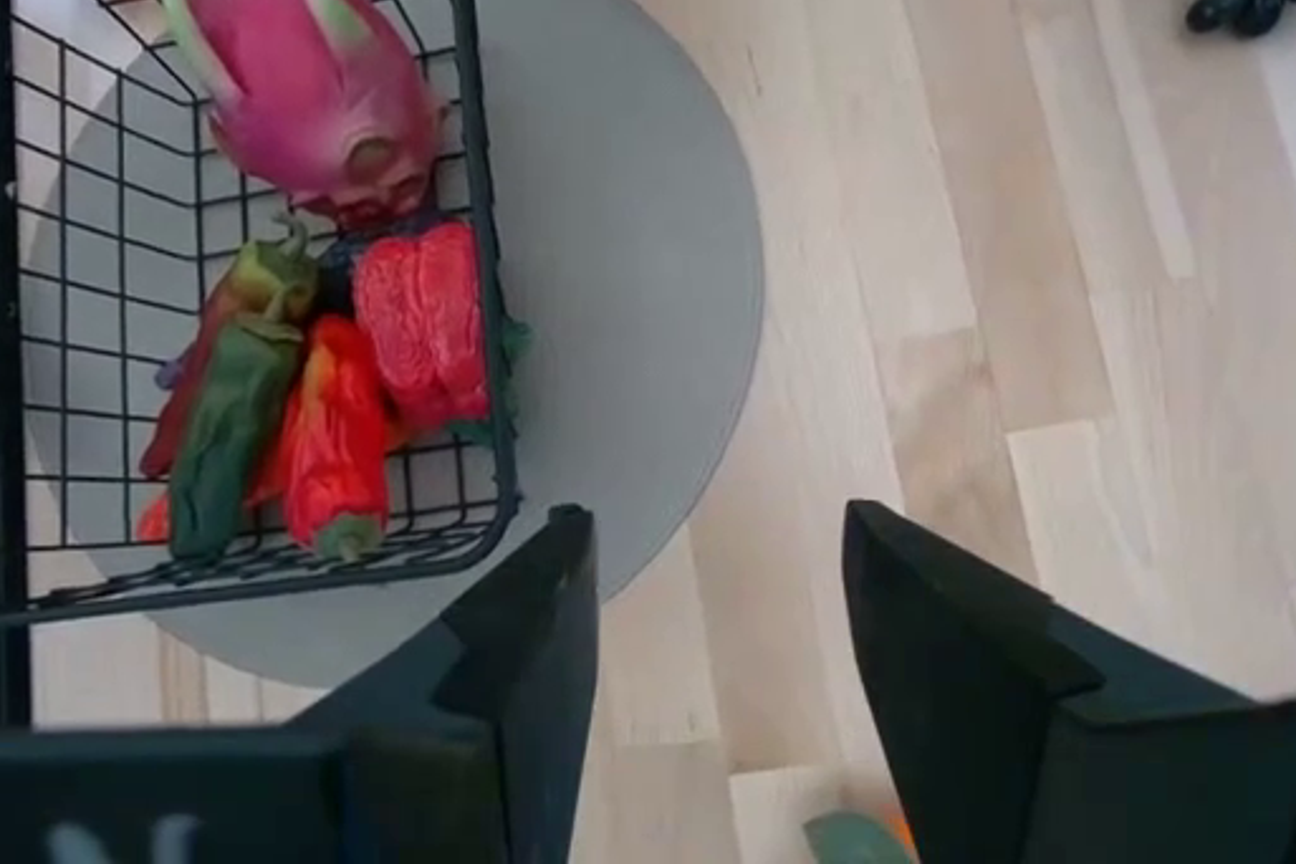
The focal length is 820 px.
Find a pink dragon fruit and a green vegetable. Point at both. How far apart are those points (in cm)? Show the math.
Pink dragon fruit: at (324, 109), depth ≈ 32.1 cm
Green vegetable: at (251, 370), depth ≈ 31.6 cm
Gap across the image ≈ 10.6 cm
Depth gap = 32.1 − 31.6 = 0.5 cm
Distance = √(gap across the image² + depth gap²) = √(10.6² + 0.5²) = 10.6 cm
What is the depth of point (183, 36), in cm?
30.8
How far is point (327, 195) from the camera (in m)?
0.345
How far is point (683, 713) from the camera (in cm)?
34.9
